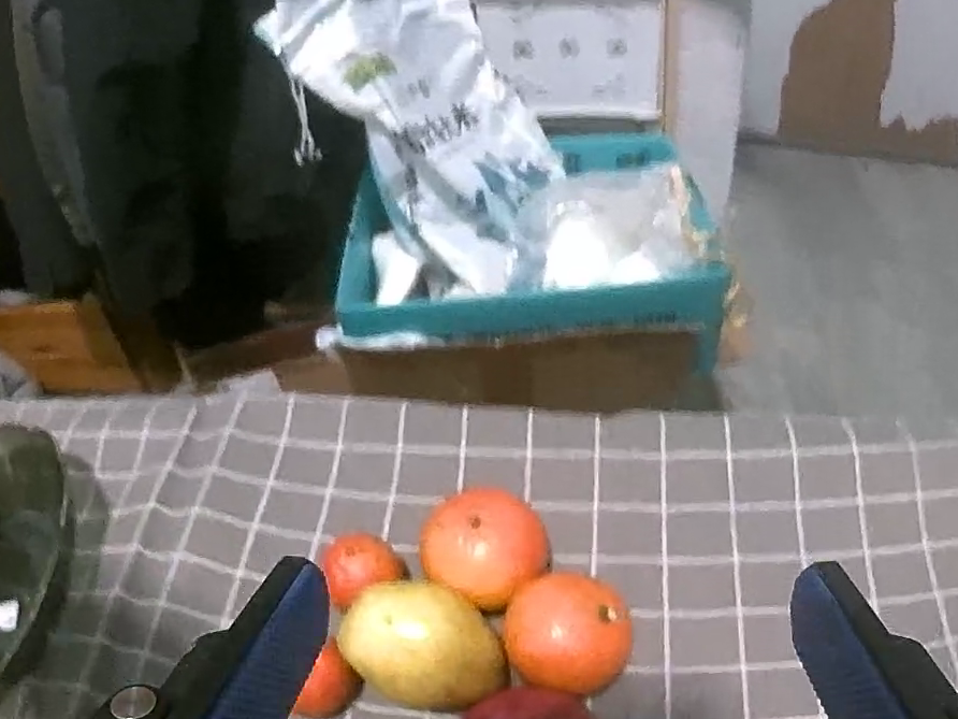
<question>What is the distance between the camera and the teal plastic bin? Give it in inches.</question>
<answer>Approximately 22.4 inches</answer>
